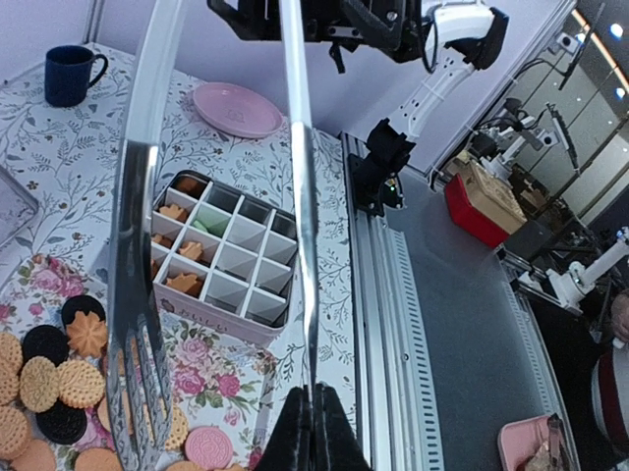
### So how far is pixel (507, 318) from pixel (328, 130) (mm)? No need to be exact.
640 mm

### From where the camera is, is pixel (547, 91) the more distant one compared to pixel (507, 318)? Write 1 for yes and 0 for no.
1

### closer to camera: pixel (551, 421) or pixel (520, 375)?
pixel (551, 421)

